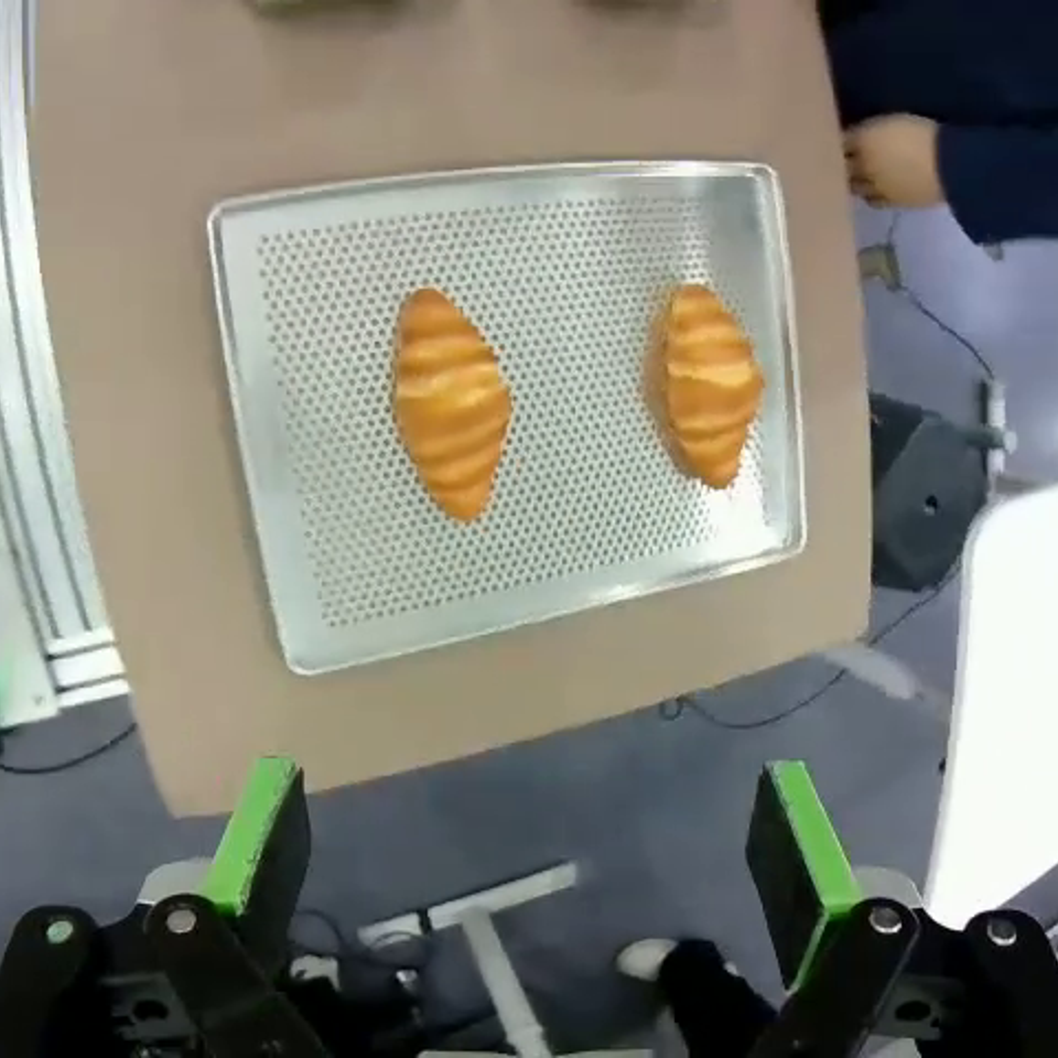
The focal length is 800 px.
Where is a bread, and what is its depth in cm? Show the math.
Location: (452, 402)
Edges: (451, 300), (451, 514)
Size in the image = 514 - 300 = 214 px
Physical size ~ 13.4 cm
Distance = focal length * physical size / size in the image = 800 * 13.4 / 214 = 50.1 cm
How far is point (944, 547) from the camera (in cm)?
132.1
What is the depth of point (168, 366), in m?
0.450
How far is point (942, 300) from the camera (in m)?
1.719
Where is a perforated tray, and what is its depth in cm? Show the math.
Location: (560, 258)
Edges: (487, 171), (548, 616)
Size in the image = sqrt((548 - 487)**2 + (616 - 171)**2) = 449 px
Physical size ~ 31.0 cm
Distance = focal length * physical size / size in the image = 800 * 31.0 / 449 = 55.2 cm
